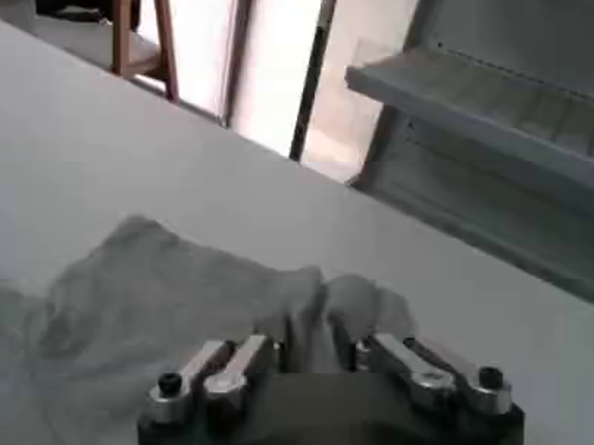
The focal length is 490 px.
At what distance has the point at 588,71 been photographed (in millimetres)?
800

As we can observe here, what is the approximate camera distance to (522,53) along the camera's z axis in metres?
0.834

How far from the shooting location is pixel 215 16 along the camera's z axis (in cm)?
175.2

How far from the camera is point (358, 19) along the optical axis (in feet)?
4.486

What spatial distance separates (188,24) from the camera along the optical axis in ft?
6.037

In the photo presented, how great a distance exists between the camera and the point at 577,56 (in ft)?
2.702

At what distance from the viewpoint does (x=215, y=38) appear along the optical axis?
1.796 meters

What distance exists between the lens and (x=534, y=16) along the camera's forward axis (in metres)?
0.899

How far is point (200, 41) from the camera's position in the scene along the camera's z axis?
1846 millimetres
